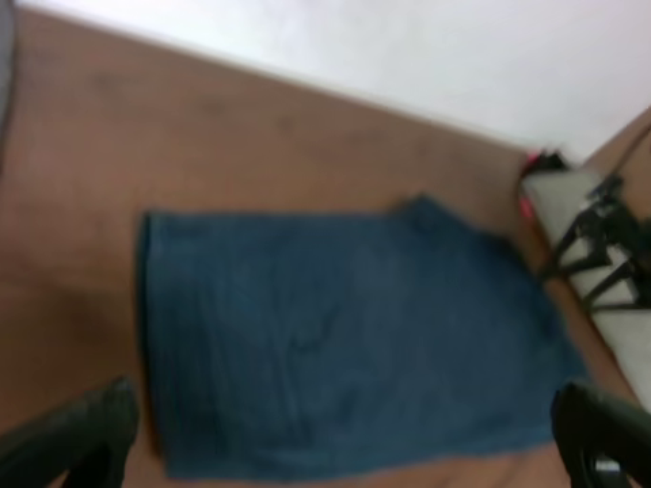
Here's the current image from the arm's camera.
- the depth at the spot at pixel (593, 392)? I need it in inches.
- 3.2 in
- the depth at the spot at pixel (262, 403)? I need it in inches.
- 12.9 in
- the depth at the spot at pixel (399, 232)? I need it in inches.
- 20.9 in
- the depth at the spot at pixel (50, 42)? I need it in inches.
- 18.1 in
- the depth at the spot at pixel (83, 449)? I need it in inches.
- 3.1 in
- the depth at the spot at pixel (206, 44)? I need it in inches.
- 21.7 in
